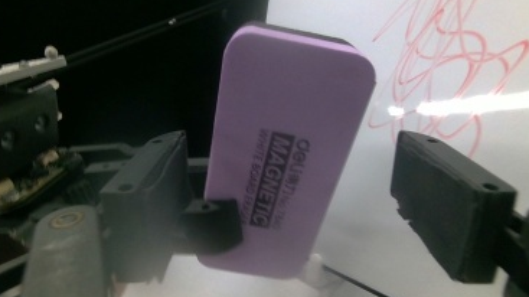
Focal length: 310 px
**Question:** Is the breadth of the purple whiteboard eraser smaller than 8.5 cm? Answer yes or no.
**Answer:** Yes.

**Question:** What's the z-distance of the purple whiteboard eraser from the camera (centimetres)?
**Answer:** 10.1 cm.

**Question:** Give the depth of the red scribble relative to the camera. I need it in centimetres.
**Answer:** 18.8 cm.

